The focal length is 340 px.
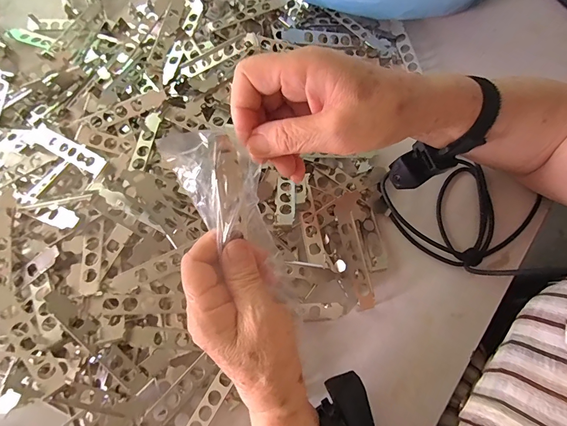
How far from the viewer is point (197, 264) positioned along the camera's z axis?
25.3 centimetres

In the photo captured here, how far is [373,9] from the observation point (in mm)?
425

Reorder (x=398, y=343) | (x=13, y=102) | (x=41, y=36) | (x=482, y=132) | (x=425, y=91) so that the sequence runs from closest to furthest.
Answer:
(x=425, y=91), (x=482, y=132), (x=398, y=343), (x=13, y=102), (x=41, y=36)

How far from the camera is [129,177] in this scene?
34.1 cm

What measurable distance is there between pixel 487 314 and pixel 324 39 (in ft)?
1.26

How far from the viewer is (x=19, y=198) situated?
0.39 m

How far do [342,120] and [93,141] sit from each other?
0.29 metres

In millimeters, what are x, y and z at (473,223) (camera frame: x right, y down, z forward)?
(225, 13, 382)

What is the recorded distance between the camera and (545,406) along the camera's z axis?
21.2cm

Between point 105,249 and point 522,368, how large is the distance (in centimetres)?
37.5

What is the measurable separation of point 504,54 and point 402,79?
33.8cm

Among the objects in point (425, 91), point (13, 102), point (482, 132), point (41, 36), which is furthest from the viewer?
point (41, 36)

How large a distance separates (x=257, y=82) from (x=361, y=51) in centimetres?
27.7

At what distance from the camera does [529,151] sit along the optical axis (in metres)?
0.30

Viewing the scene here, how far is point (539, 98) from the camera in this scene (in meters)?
0.28

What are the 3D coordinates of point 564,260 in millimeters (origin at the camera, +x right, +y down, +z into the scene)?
(449, 76, 499)

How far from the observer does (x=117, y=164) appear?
14.69 inches

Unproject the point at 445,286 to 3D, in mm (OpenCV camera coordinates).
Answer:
(175, 79, 351)

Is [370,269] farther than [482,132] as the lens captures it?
Yes

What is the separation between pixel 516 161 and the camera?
316 mm

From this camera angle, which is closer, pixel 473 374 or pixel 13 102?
pixel 473 374

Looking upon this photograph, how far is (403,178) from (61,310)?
339 millimetres
